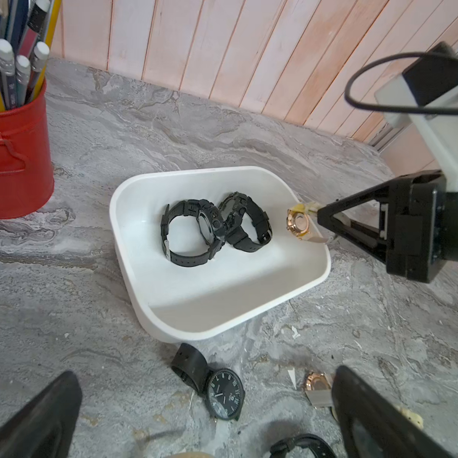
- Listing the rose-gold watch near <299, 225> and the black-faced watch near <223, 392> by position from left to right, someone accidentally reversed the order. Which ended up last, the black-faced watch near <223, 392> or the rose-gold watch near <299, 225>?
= the black-faced watch
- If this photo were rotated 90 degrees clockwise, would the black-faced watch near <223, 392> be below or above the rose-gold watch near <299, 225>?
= above
